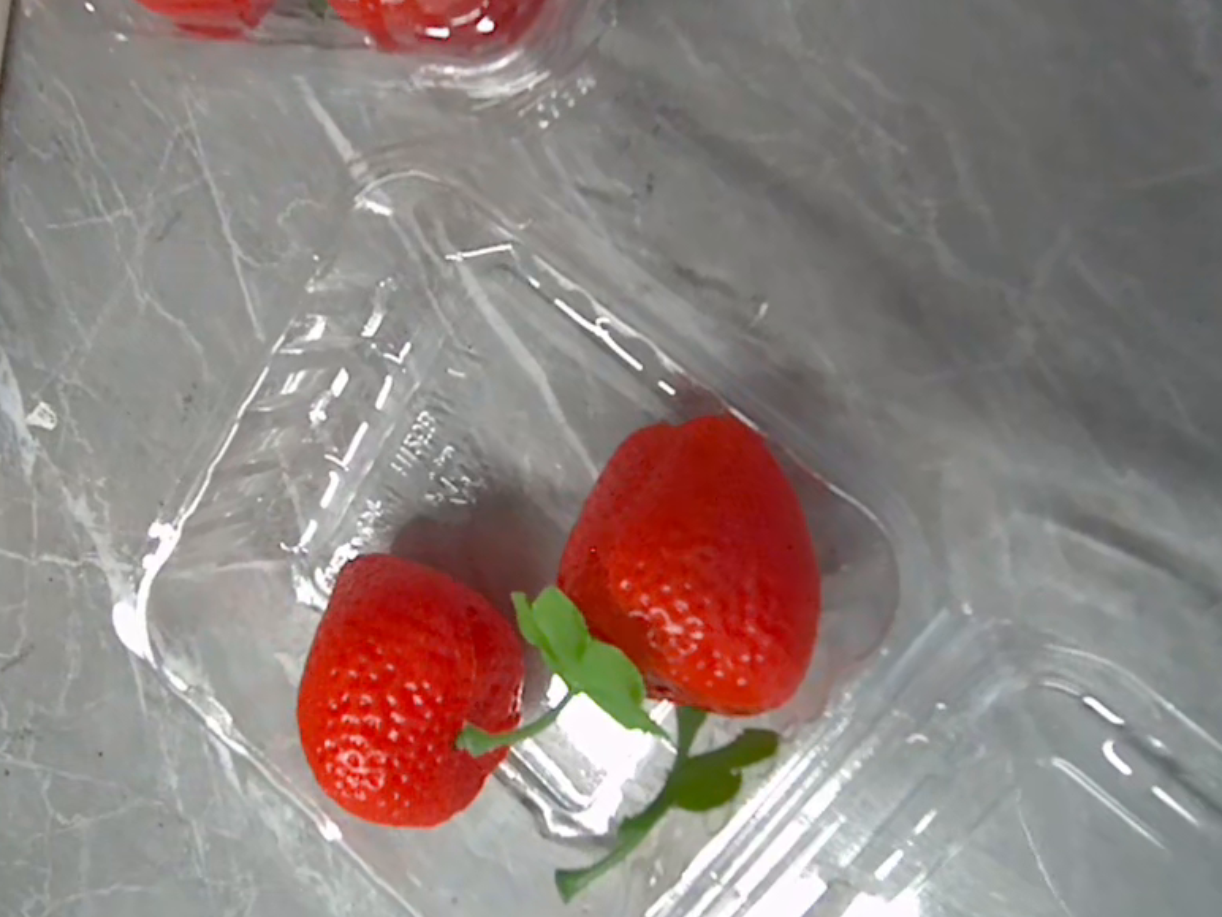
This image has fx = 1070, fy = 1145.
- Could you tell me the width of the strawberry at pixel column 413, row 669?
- 1.2 inches
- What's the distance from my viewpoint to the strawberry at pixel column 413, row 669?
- 6.8 inches
